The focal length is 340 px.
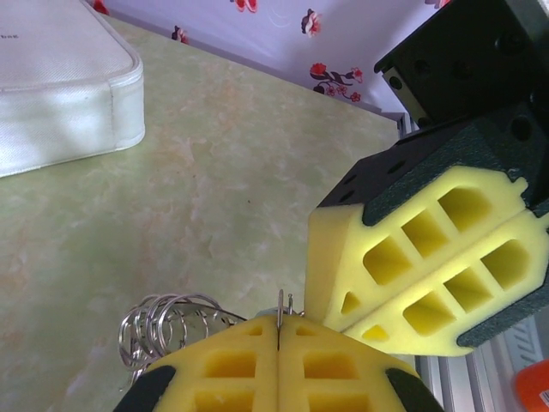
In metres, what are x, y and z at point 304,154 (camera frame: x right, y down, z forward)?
(0.044, -0.075, 0.490)

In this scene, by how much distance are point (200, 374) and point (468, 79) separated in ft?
0.339

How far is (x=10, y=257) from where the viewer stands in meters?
0.275

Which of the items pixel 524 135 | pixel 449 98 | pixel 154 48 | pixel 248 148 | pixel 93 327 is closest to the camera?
pixel 524 135

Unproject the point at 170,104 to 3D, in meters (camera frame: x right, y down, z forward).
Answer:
(-0.151, -0.147, 0.488)

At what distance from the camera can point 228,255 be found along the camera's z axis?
1.094 ft

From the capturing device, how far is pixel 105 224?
1.053ft

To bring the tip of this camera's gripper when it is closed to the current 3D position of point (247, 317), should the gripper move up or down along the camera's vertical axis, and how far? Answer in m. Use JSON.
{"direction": "down", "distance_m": 0.068}

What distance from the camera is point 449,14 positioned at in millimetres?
91

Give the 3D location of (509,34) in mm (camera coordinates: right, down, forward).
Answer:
(57, -42, 81)

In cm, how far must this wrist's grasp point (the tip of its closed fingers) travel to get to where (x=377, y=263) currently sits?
3.1

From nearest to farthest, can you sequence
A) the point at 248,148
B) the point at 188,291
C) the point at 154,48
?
the point at 188,291, the point at 248,148, the point at 154,48

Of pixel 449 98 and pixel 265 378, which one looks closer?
pixel 265 378

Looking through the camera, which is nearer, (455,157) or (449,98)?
(455,157)

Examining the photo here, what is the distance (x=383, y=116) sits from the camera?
0.696m

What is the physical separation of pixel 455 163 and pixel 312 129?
0.477 metres

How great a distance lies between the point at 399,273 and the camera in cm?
8.9

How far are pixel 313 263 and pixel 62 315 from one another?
24.2 cm

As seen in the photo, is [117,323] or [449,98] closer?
[449,98]

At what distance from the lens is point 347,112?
61.6 cm

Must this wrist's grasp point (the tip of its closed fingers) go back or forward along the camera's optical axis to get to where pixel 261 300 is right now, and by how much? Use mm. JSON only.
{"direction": "forward", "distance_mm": 213}

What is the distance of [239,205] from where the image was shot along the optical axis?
38.5 centimetres

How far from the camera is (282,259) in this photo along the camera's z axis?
0.347 m

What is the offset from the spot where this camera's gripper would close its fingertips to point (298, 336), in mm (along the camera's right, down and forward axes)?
(4, 0, -17)

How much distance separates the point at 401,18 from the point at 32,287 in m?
0.648

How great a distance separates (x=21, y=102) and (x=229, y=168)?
0.707ft
